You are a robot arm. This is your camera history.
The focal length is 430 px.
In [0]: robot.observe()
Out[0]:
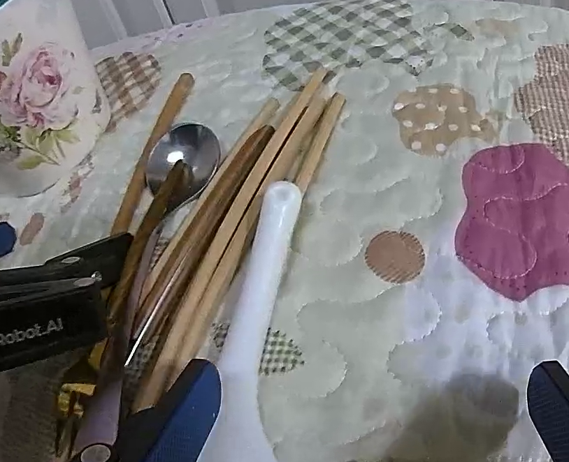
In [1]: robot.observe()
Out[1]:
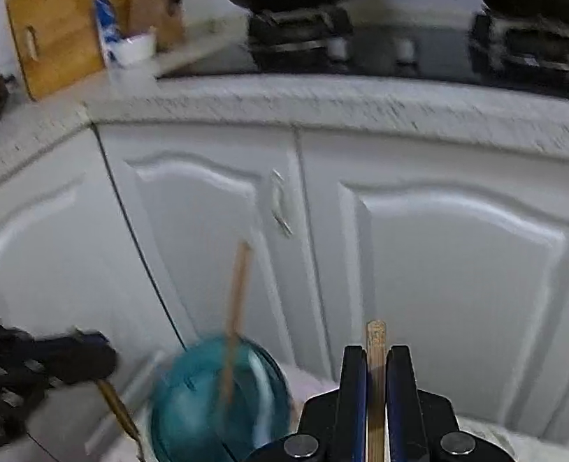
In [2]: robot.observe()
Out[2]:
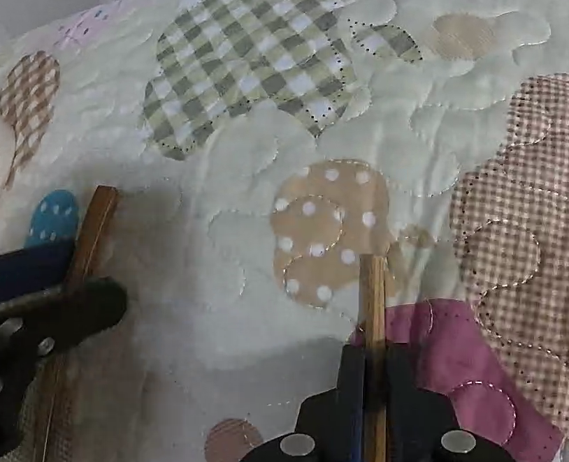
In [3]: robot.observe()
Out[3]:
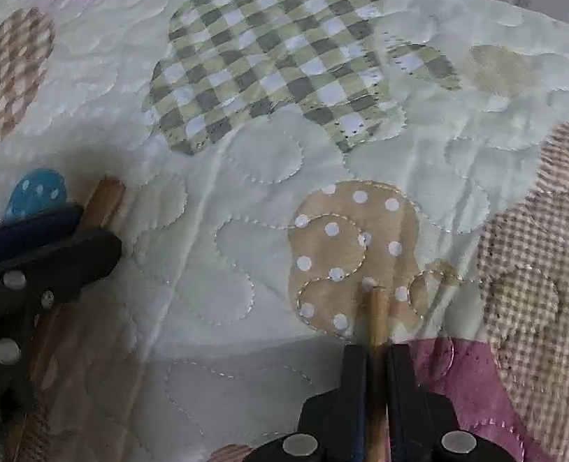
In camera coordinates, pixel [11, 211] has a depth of 6.7 inches.
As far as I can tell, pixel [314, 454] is 2.9 inches from the camera.
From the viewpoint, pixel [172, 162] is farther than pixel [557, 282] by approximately 1.6 inches.
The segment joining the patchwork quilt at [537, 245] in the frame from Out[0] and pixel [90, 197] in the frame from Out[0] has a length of 8.7 inches.
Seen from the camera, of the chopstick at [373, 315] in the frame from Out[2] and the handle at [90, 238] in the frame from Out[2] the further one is the handle.
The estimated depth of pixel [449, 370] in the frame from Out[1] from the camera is 27.0 inches.
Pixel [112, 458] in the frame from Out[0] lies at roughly 2.9 inches from the camera.
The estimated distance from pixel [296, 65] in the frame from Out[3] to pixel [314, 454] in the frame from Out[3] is 5.5 inches.
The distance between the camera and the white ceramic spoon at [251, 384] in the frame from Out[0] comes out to 5.2 inches.
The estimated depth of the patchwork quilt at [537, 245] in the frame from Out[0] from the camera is 5.4 inches.
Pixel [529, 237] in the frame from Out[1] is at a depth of 18.7 inches.
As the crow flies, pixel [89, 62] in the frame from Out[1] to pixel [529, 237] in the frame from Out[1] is 41.7 inches.
